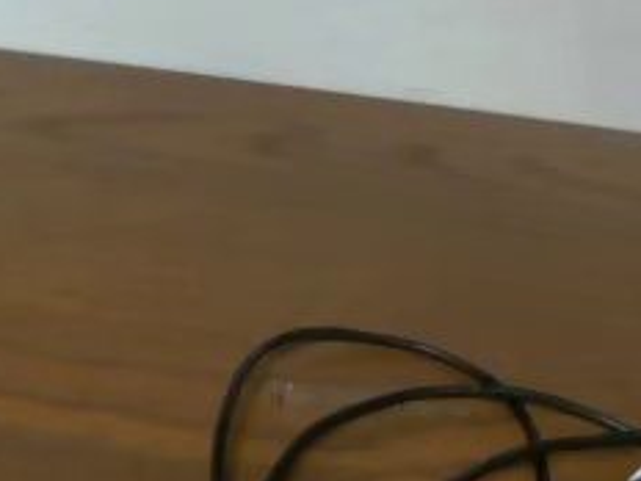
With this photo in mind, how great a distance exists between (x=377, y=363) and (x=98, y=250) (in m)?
0.144

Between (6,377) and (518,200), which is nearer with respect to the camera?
(6,377)

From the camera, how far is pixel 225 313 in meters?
0.398

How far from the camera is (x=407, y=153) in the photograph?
1.831ft

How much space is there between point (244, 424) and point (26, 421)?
0.266 ft

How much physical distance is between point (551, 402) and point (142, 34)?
0.366 metres

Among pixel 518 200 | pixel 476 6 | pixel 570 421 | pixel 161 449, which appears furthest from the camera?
pixel 476 6

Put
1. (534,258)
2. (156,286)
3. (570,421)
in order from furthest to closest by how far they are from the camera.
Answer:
(534,258)
(156,286)
(570,421)

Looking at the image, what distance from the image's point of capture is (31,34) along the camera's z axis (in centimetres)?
59.0

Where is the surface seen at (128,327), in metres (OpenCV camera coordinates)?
(-0.082, 0.037, 0.381)

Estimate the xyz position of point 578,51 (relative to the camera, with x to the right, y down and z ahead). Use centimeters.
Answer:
(17.2, -12.7, 60.4)

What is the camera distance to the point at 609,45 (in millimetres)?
602

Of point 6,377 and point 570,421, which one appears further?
point 570,421

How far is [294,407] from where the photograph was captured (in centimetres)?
35.5

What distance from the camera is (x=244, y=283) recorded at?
0.421m

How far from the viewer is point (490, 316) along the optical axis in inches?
16.80

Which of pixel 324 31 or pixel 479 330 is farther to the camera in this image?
pixel 324 31

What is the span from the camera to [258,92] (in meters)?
0.600

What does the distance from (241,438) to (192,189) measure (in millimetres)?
184

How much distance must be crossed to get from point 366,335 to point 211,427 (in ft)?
0.289

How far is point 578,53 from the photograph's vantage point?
1.986ft

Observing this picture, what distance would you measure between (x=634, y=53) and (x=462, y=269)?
0.246 metres

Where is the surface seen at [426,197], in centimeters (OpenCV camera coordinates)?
(6.0, -2.4, 51.4)
